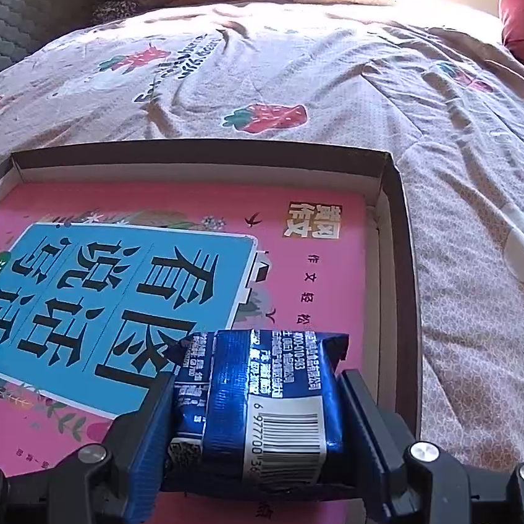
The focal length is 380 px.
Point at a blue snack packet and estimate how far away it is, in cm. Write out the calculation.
Location: (257, 414)
Edge pixels: (173, 413), (341, 416)
Size in the image = √((341 - 173)² + (416 - 413)²) = 168 px
Physical size ≈ 4.6 cm
Distance from the camera = focal length × physical size / size in the image = 380 × 4.6 / 168 = 10.4 cm
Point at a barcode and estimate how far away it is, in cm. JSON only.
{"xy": [292, 439], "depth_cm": 9.4}
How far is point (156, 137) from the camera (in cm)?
30.4
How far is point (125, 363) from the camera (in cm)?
15.5
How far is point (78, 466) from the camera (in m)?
0.069
